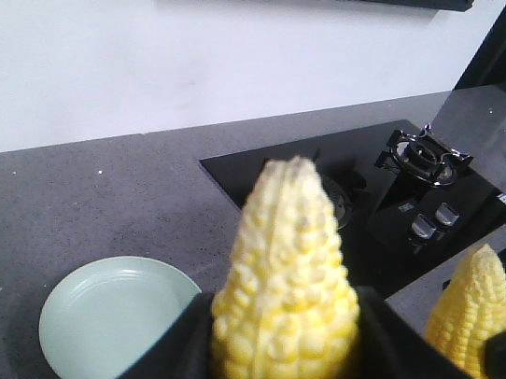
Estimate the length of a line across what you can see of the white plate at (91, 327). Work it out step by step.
True size ≈ 17.3 cm
Endpoints: (52, 367), (158, 261)
Size in the image = √((158 − 52)² + (367 − 261)²) = 150 px
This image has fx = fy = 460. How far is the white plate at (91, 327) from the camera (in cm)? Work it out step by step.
Distance = focal length × true size ÷ size in the image = 460 × 17.3 ÷ 150 = 53.1 cm
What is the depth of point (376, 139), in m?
1.122
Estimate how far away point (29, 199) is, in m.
0.631
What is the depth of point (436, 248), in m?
0.865
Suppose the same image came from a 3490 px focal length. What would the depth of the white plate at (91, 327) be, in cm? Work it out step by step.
Distance = focal length × true size ÷ size in the image = 3490 × 17.3 ÷ 150 = 402.5 cm
